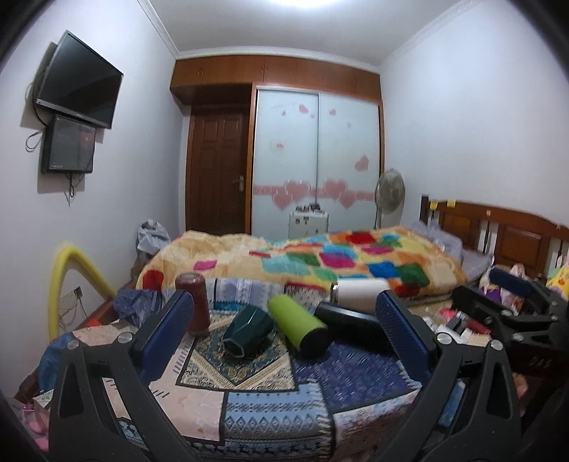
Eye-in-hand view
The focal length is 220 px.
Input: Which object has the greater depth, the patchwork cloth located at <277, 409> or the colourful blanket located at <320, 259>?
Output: The colourful blanket
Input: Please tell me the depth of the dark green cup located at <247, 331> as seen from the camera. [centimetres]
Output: 33.7 cm
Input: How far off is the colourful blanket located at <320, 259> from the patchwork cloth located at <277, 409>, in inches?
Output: 30.3 in
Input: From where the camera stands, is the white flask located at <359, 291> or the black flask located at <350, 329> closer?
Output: The black flask
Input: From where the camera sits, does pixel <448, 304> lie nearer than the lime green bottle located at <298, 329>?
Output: No
